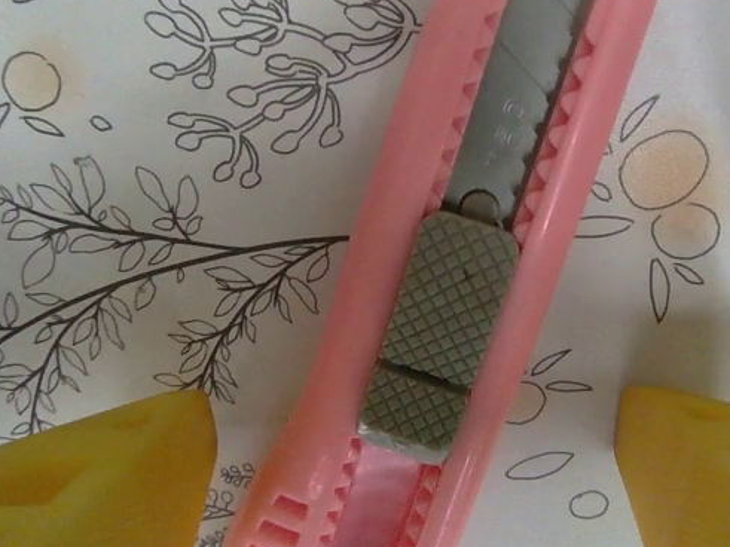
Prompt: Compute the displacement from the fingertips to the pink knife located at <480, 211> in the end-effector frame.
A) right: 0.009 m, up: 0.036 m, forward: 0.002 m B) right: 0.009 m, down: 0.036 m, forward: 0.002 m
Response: A

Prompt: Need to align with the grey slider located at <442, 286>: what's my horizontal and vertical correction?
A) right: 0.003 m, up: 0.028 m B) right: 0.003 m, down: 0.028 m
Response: A

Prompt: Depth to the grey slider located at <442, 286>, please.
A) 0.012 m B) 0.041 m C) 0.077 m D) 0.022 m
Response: C

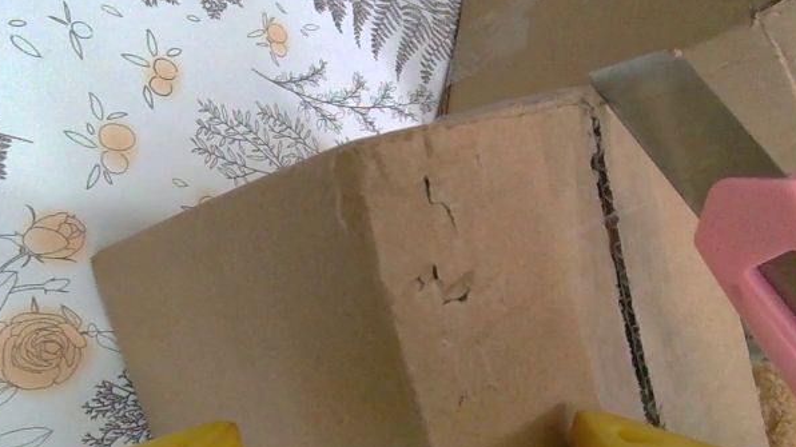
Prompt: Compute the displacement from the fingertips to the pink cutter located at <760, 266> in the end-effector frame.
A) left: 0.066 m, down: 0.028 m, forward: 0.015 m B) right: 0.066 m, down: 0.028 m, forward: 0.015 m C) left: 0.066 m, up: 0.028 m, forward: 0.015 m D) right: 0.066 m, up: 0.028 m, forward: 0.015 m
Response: D

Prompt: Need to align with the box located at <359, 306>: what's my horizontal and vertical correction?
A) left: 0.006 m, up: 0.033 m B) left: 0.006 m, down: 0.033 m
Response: A

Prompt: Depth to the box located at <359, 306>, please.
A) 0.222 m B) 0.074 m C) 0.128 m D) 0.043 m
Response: B

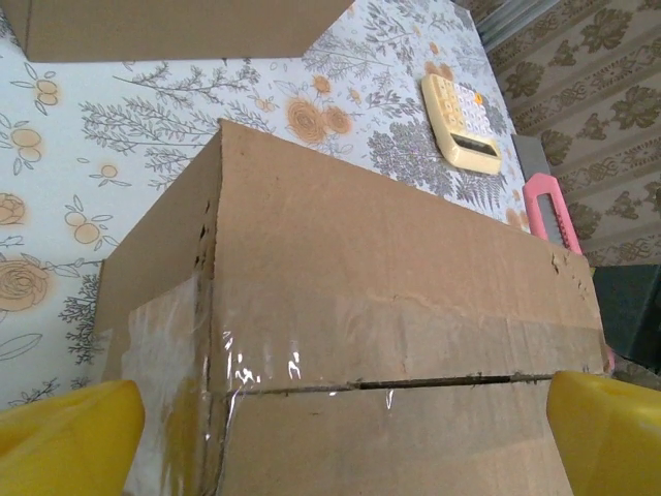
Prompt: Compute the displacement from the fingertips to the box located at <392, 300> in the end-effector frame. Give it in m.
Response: right: 0.016 m, up: 0.004 m, forward: 0.034 m

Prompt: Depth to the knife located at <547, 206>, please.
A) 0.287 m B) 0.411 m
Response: A

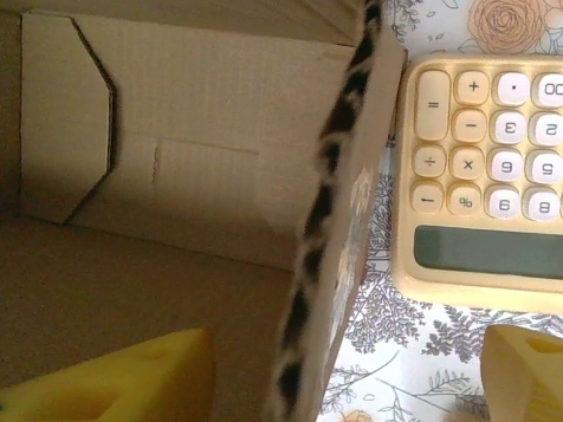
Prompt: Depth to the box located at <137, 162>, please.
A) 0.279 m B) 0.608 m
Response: A

